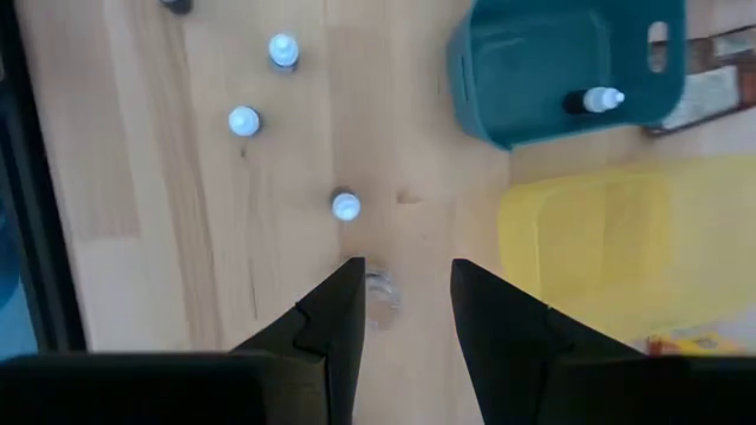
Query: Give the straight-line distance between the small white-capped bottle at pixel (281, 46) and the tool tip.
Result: My estimate: 17.7 cm.
